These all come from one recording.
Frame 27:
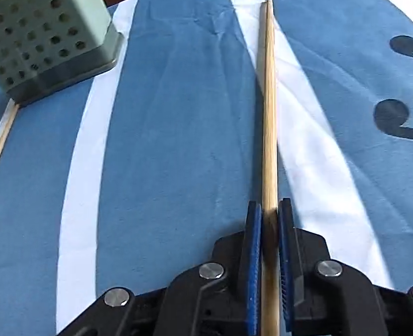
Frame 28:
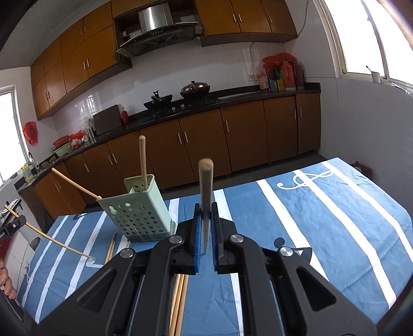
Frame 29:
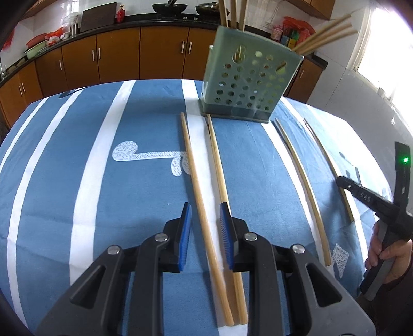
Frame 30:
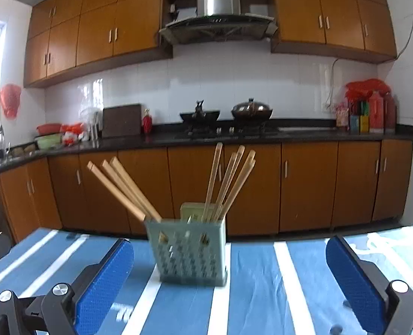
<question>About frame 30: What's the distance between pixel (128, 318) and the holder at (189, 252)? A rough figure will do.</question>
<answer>157 millimeters</answer>
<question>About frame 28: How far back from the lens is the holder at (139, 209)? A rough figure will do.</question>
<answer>278 millimeters</answer>
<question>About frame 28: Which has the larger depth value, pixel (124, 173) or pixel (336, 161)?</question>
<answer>Pixel (124, 173)</answer>
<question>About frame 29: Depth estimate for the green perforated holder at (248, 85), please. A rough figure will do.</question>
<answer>199 millimeters</answer>
